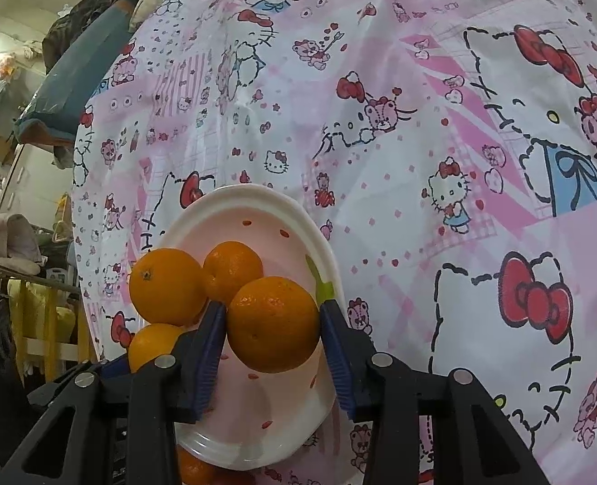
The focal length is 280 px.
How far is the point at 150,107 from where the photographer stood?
0.30 metres

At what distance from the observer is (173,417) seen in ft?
0.20

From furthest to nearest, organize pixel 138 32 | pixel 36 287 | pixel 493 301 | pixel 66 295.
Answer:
pixel 66 295 → pixel 36 287 → pixel 138 32 → pixel 493 301

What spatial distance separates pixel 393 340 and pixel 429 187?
80mm

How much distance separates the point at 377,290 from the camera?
0.14 meters

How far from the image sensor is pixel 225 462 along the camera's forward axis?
13.4 cm

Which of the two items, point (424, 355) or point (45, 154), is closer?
point (424, 355)

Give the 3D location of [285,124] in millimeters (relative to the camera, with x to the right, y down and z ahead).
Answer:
(-9, -87, 193)

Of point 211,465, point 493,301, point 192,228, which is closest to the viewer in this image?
point 493,301

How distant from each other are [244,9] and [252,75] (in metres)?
0.13

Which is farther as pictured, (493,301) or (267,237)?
(267,237)

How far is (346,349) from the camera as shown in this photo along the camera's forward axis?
8.8 cm

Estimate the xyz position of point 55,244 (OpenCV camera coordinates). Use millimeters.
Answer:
(-1801, 22, 1504)

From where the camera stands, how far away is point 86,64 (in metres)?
0.33

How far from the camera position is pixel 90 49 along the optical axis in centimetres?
33.5

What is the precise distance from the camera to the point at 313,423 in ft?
0.39

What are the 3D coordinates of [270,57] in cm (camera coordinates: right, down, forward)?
(-2.1, -16.3, 20.9)

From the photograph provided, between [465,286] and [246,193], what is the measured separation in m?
0.14

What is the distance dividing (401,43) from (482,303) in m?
0.18

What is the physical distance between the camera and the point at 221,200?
7.87 inches

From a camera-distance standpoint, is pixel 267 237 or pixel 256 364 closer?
pixel 256 364

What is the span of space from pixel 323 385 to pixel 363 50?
216 mm

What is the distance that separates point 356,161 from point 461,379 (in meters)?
0.13
